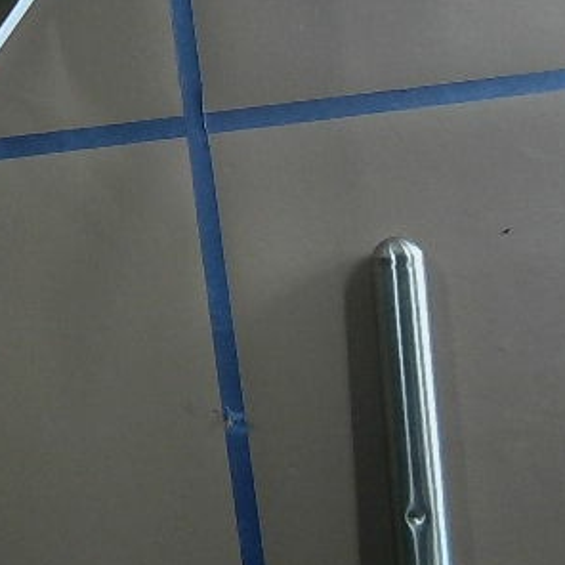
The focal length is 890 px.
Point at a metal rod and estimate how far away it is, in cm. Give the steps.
Location: (420, 504)
Edge pixels: (391, 432), (440, 427)
Size in the image = sqrt((440 - 391)**2 + (432 - 427)**2) = 49 px
Actual size ~ 2.1 cm
Distance from the camera = focal length * actual size / size in the image = 890 * 2.1 / 49 = 38.1 cm
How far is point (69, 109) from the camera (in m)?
0.402
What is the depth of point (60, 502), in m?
0.388
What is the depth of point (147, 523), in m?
0.389
